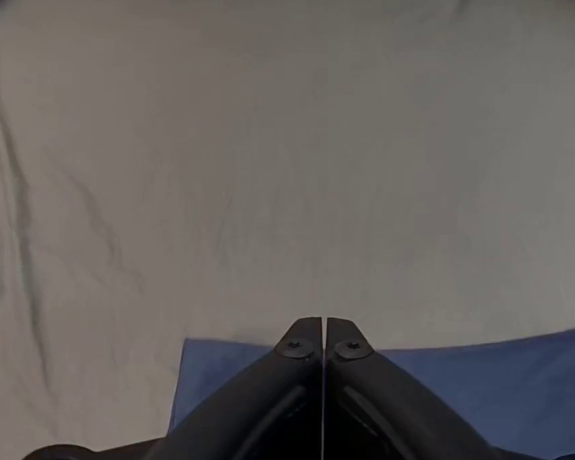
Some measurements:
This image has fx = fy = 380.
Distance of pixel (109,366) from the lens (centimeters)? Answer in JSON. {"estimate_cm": 25}
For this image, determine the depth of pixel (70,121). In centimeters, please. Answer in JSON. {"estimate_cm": 42}
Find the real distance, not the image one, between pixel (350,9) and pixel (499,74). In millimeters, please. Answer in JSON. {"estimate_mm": 304}
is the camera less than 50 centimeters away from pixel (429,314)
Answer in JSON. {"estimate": true}
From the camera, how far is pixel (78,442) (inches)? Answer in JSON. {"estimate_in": 9}
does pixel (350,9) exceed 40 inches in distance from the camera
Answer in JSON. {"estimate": false}
